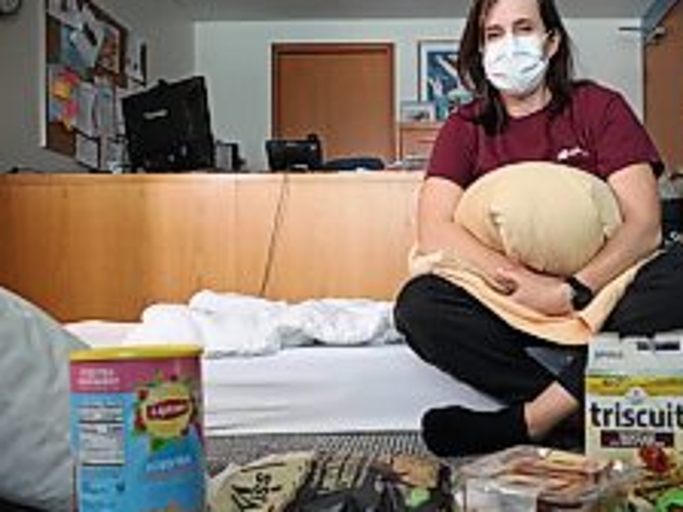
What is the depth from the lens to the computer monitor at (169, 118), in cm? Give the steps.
Edges: (167, 80), (167, 172)
True size across the line of sight ≈ 28.0 cm
Size in the image = 172 - 80 = 92 px
Focal length ≈ 750 px
Distance = focal length × true size / size in the image = 750 × 28.0 / 92 = 228.3 cm
